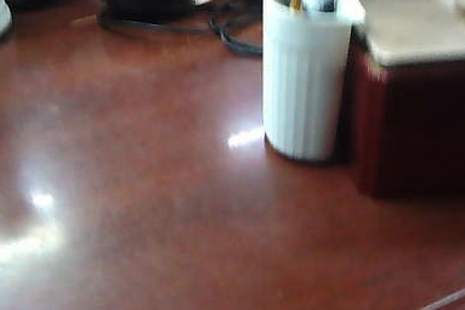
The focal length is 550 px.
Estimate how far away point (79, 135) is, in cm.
40.7
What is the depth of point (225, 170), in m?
0.355
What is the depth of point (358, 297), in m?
0.266
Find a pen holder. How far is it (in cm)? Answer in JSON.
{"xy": [305, 43], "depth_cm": 30.5}
